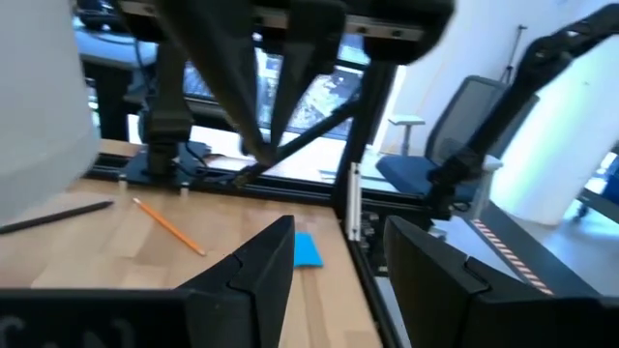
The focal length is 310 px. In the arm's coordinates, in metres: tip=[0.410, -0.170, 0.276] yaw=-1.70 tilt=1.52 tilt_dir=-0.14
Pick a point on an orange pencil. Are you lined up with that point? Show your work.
Orange pencil: at (179, 235)
Where the gripper would land if lowered straight down: below the image
Error right in the image ≈ -0.163 m
Error up in the image ≈ 0.322 m
Image right, in the arm's axes = (cos(yaw), sin(yaw)) = (cos(-1.70), sin(-1.70)) = (-0.129, -0.992)
Image up, in the arm's axes = (-sin(yaw), cos(yaw)) = (0.992, -0.129)
Move = error right * image right + error up * image up = -0.163 * (-0.129, -0.992) + 0.322 * (0.992, -0.129) = (0.340, 0.120) m
Goal = tip + move = (0.410, -0.170) + (0.340, 0.120) = (0.750, -0.050) m
Distance to move = sqrt(0.340^2 + 0.120^2) = 0.361 m
Lined up (within 0.02 m)? 0.361 >= 0.02, so no
